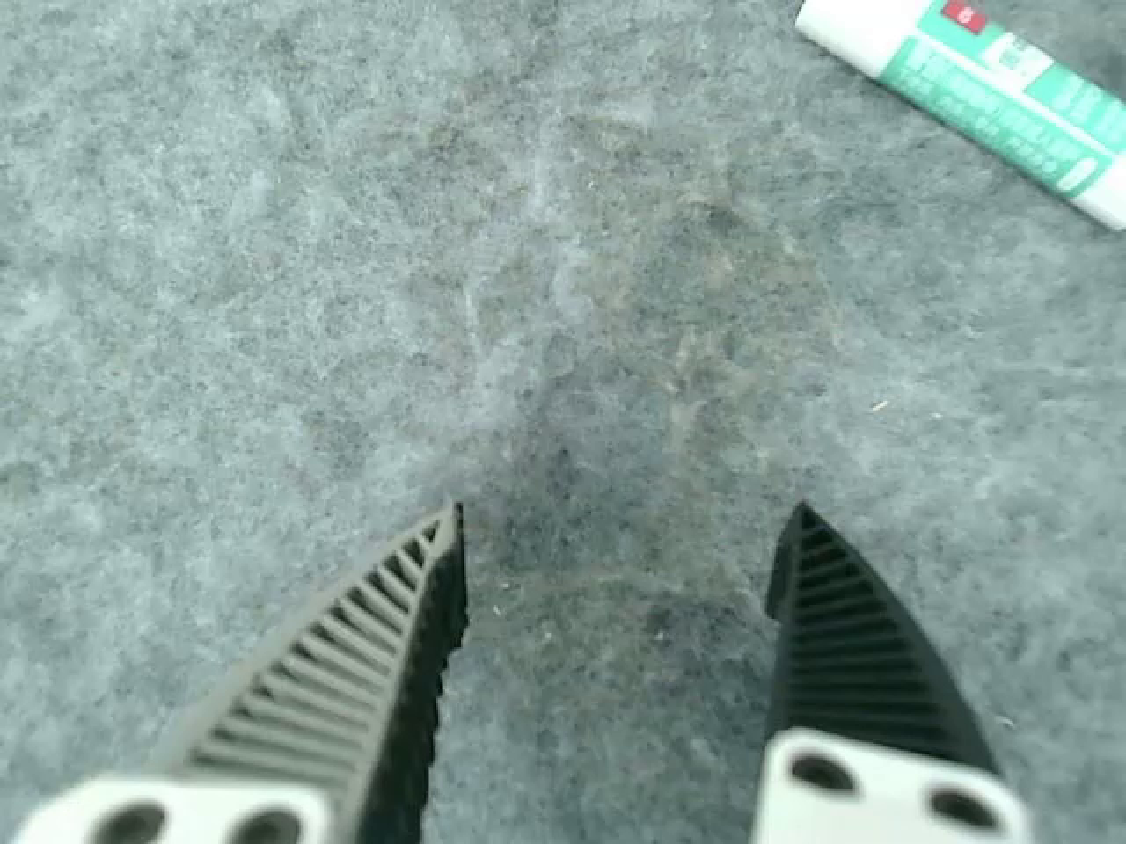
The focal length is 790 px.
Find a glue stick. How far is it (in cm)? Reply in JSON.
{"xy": [986, 97], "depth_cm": 14.6}
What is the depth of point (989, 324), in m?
0.14
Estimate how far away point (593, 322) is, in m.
0.15
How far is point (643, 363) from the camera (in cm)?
14.6
